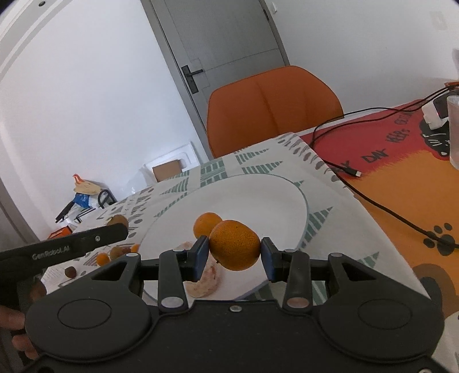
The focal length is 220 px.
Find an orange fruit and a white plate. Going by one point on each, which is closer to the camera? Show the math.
Orange fruit: at (233, 244), depth ≈ 12.3 cm
White plate: at (268, 203), depth ≈ 26.0 cm
Compare the depths: 12.3 < 26.0
Closer to the camera: orange fruit
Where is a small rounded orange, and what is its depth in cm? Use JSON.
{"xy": [102, 258], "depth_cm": 29.3}
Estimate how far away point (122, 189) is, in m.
1.785
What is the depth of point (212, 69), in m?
1.418
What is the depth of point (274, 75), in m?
0.693
